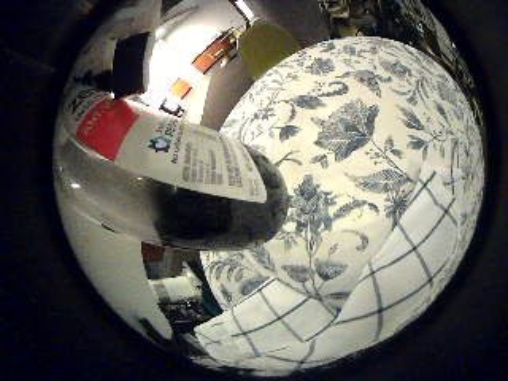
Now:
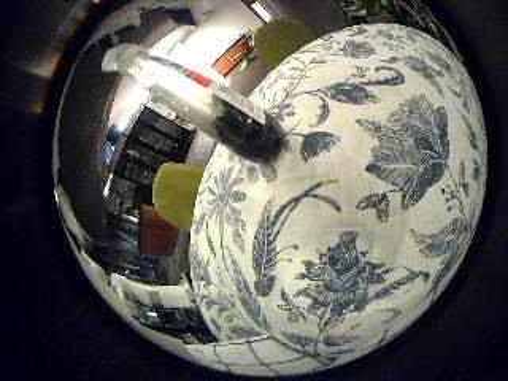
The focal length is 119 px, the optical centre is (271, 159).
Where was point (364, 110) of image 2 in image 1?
[316, 112]
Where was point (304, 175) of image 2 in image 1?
[281, 149]
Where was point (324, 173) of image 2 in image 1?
[292, 147]
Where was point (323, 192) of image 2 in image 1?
[292, 157]
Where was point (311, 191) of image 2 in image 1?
[286, 157]
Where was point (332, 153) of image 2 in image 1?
[297, 137]
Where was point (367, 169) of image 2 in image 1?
[314, 143]
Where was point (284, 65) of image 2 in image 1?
[268, 77]
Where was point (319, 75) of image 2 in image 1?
[291, 88]
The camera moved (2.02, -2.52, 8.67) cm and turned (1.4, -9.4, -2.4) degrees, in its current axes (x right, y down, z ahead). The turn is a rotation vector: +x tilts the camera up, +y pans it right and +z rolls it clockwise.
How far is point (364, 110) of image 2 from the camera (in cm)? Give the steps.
Match in image 1: (316, 112)
Lens distortion: too large to triangulate
Depth by eye: about 9.4 cm
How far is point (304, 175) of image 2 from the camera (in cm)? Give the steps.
Match in image 1: (281, 149)
Lens distortion: small
With the camera's turn undone = (281, 149) rotated by (-1.4, 9.4, 2.4) degrees = (301, 153)
Disparity in y = 153 - 175 = -22 px
Pixels from centre = 153 - 159 = -6 px
Depth = (focal length * move down - pixels from centre * move ahead) / disparity = (119 * (-2.52) - (-6) * 8.67) / (-22) = (-299.88 - (-52.02)) / (-22) = -247.86 / (-22) = 11.3 cm
